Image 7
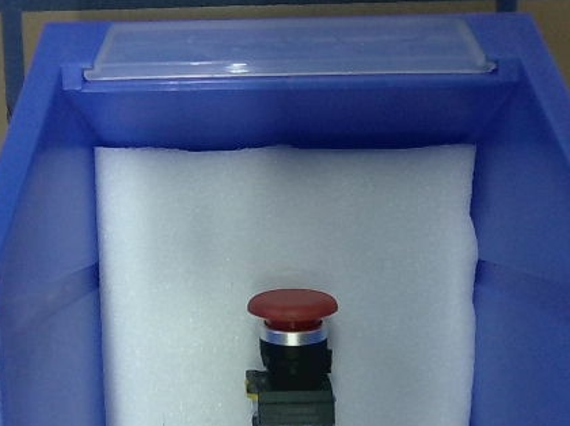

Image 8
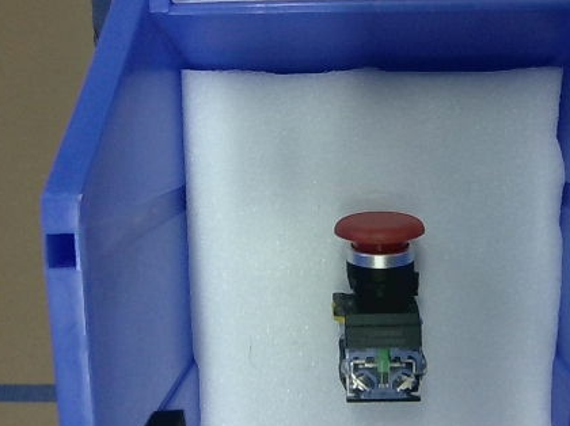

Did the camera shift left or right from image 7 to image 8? left
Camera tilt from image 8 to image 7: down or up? up
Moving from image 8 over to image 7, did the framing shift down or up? up
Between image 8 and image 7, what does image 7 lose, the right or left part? left
